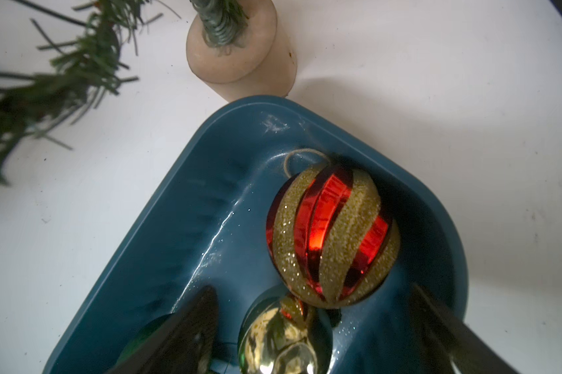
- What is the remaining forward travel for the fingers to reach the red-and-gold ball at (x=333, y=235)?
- Still 0.021 metres.
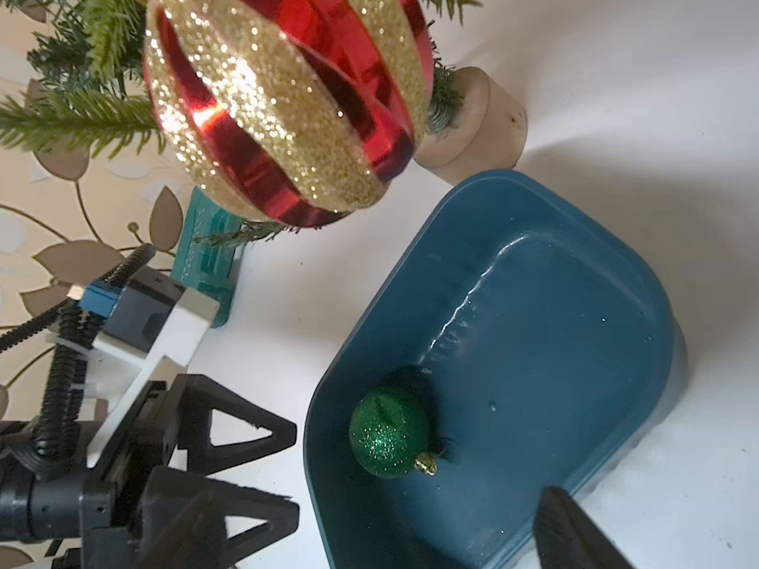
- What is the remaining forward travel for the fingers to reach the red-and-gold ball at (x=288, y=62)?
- Still 0.035 metres.
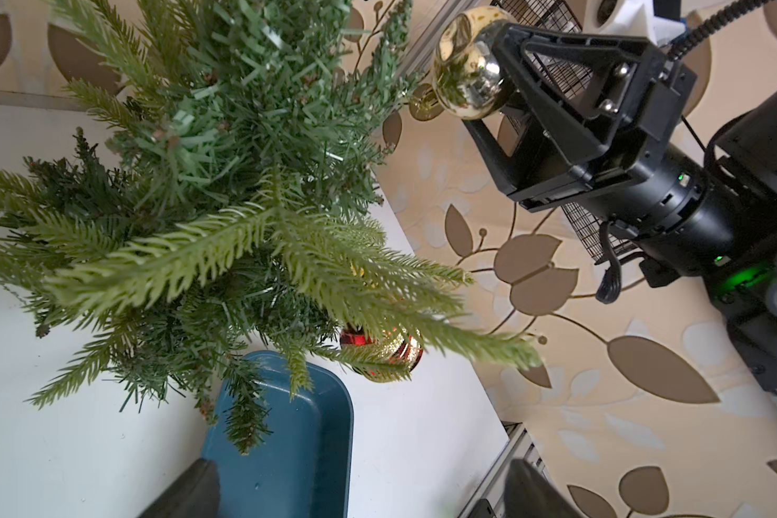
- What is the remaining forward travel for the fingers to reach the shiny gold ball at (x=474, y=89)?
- Still 0.195 metres.
